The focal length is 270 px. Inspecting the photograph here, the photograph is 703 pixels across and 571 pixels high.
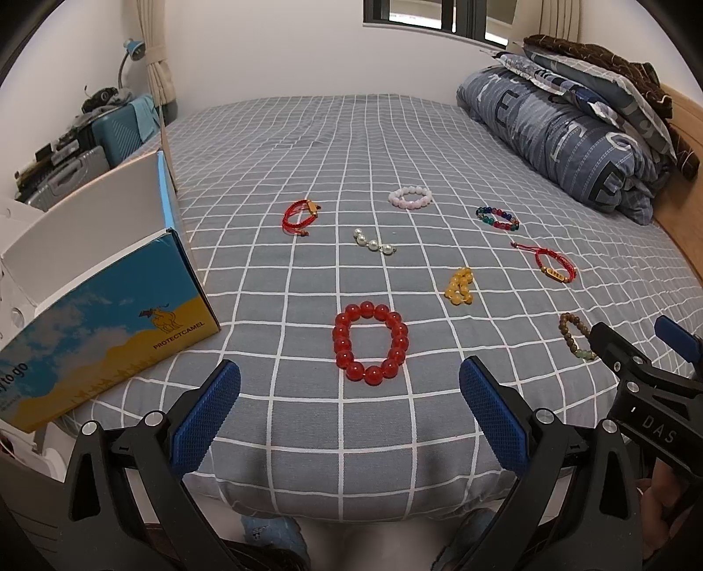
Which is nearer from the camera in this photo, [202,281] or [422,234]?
[202,281]

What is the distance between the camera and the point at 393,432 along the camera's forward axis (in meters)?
0.16

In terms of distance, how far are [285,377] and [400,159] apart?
547mm

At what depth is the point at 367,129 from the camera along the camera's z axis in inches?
29.93

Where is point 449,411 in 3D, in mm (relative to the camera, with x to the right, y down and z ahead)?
(72, 89, 171)

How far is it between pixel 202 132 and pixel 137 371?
982 mm

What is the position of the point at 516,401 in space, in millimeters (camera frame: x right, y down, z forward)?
(55, 37, 71)

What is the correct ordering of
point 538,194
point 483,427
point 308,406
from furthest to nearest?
point 538,194 → point 308,406 → point 483,427

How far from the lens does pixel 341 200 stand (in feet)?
1.27

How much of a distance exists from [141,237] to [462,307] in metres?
0.43

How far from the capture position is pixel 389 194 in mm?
408

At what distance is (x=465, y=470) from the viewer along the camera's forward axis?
145mm

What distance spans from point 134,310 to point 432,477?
24.3cm

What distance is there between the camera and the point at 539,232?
353 mm

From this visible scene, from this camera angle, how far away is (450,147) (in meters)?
0.68

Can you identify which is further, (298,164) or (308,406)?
(298,164)

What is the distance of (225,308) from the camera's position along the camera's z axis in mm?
243
